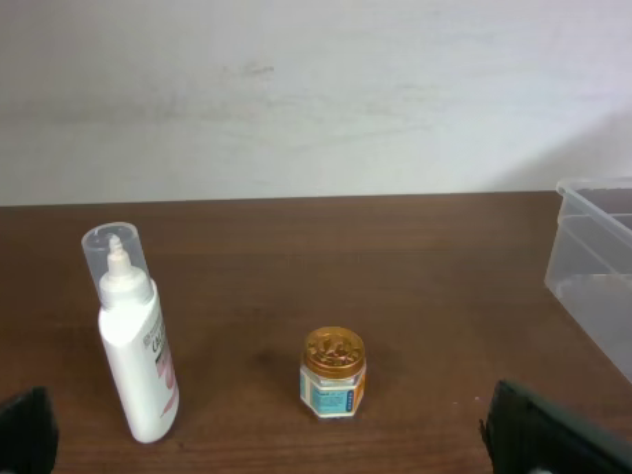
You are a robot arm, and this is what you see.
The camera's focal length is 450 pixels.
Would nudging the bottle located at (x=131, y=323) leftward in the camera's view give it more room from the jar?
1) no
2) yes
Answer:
2)
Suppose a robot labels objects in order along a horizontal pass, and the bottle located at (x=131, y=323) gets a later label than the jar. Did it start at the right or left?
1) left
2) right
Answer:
2)
